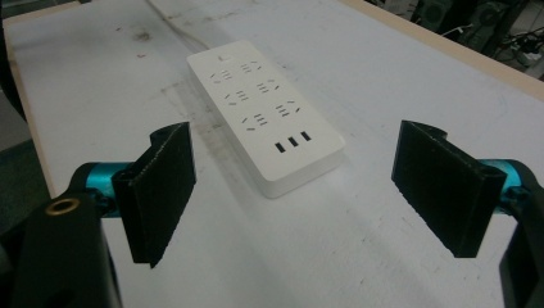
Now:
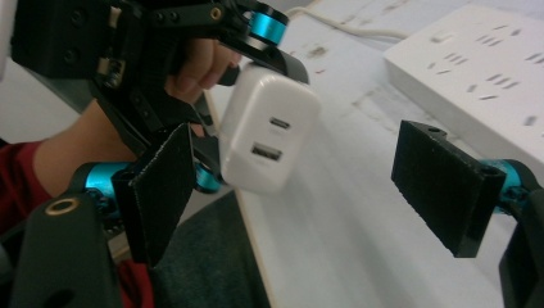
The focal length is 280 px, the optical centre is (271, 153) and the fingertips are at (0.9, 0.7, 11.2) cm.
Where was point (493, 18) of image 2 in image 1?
[253, 54]
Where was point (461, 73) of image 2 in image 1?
[225, 86]
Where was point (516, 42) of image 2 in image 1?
[257, 74]
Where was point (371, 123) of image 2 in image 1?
[171, 108]
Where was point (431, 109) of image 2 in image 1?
[209, 105]
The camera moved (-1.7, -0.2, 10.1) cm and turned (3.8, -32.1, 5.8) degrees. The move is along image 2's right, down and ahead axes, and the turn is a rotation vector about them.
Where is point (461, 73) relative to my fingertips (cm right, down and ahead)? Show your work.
In image 1: (225, 86)
Lens distortion: small
Without the rotation = (225, 86) rotated by (-3.8, 32.1, -5.8) degrees = (382, 99)
Parallax in x = 382 - 461 = -79 px
Pixels from centre = 382 - 271 = 111 px
Depth = (focal length · move right - pixels from centre · move ahead) / parallax = (280 · (-1.7) - 111 · 10.1) / (-79) = (-476 - 1121.1) / (-79) = -1597.1 / (-79) = 20.2 cm
Right of the camera ≈ 13.8 cm
Down from the camera ≈ -5.9 cm
Offset = (right, down, depth) - fingertips = (13.8, -5.9, 20.2) - (0.9, 0.7, 11.2) = (12.9, -6.6, 9.0) cm
Between the fingers? no
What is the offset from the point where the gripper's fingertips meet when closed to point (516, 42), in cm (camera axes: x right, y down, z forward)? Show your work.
In image 1: (257, 74)
Lens distortion: small
Without the rotation = (257, 74) rotated by (-3.8, 32.1, -5.8) degrees = (417, 78)
Parallax in x = 417 - 516 = -99 px
Pixels from centre = 417 - 271 = 146 px
Depth = (focal length · move right - pixels from centre · move ahead) / parallax = (280 · (-1.7) - 146 · 10.1) / (-99) = (-476 - 1474.6) / (-99) = -1950.6 / (-99) = 19.7 cm
Right of the camera ≈ 17.4 cm
Down from the camera ≈ -7.9 cm
Offset = (right, down, depth) - fingertips = (17.4, -7.9, 19.7) - (0.9, 0.7, 11.2) = (16.5, -8.6, 8.5) cm
Between the fingers? no
